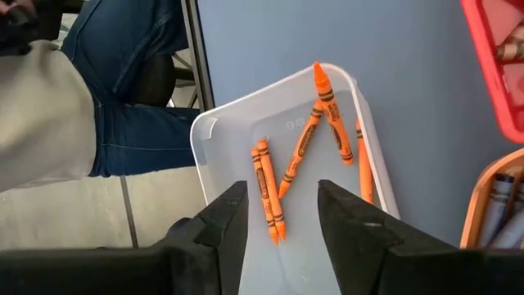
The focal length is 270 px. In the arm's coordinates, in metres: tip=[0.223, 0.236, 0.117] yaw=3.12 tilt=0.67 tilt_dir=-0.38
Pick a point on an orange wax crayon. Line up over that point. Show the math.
Orange wax crayon: pixel (322, 83)
Where the gripper would land: (362, 157)
Error right in the image: about -0.007 m
Error up in the image: about 0.048 m
Image right, in the arm's axes = (cos(yaw), sin(yaw)) = (cos(3.12), sin(3.12)) = (-1.000, 0.022)
Image up, in the arm's axes = (-sin(yaw), cos(yaw)) = (-0.022, -1.000)
Move = error right * image right + error up * image up = -0.007 * (-1.000, 0.022) + 0.048 * (-0.022, -1.000) = (0.006, -0.048) m
Target = tip + move = (0.223, 0.236) + (0.006, -0.048) = (0.229, 0.188) m
Length of the move = sqrt(0.006^2 + (-0.048)^2) = 0.048 m
Lined up already (within 0.02 m)? 0.048 >= 0.02, so no
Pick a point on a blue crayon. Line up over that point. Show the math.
Blue crayon: pixel (503, 181)
Where the gripper would land: (362, 157)
Error right in the image: about 0.079 m
Error up in the image: about -0.006 m
Image right, in the arm's axes = (cos(yaw), sin(yaw)) = (cos(3.12), sin(3.12)) = (-1.000, 0.022)
Image up, in the arm's axes = (-sin(yaw), cos(yaw)) = (-0.022, -1.000)
Move = error right * image right + error up * image up = 0.079 * (-1.000, 0.022) + (-0.006) * (-0.022, -1.000) = (-0.079, 0.008) m
Target = tip + move = (0.223, 0.236) + (-0.079, 0.008) = (0.144, 0.244) m
Length of the move = sqrt((-0.079)^2 + 0.008^2) = 0.079 m
Lined up already (within 0.02 m)? 0.079 >= 0.02, so no
